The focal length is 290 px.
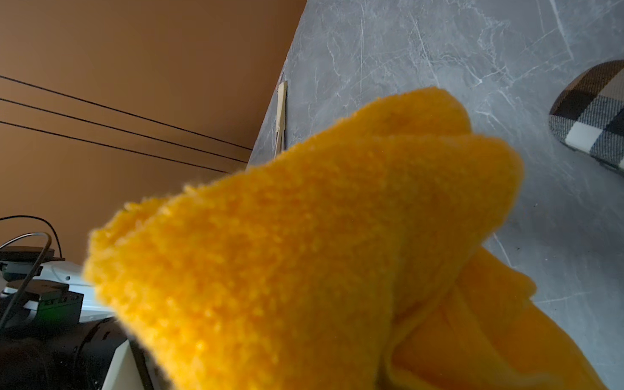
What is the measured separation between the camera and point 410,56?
1.170 ft

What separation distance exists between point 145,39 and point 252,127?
10.31 inches

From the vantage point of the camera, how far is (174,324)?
49 mm

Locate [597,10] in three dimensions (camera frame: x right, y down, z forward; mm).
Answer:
(227, -136, 217)

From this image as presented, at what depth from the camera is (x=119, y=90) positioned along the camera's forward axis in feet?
1.85

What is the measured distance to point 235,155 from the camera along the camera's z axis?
2.416 feet

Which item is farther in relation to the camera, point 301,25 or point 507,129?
point 301,25

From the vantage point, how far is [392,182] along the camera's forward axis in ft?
0.20

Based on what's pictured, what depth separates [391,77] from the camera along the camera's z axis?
0.38 meters

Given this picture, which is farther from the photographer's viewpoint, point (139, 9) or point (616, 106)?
point (139, 9)

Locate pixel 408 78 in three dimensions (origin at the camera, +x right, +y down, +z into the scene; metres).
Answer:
(0.121, -0.137, 0.355)

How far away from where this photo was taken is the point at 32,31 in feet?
1.56

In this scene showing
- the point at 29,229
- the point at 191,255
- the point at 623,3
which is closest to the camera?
the point at 191,255

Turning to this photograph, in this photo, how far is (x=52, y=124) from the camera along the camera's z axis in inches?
21.35

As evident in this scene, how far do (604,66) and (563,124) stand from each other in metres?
0.04

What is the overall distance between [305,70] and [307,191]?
1.786 ft

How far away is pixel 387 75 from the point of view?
383 mm

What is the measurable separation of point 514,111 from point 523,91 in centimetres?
1.7

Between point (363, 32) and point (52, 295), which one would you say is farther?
point (363, 32)

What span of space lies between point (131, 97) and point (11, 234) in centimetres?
35.0

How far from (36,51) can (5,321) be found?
500mm

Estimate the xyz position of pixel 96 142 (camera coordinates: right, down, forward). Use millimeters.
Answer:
(-428, -98, 587)

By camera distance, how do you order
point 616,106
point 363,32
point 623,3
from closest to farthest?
1. point 616,106
2. point 623,3
3. point 363,32
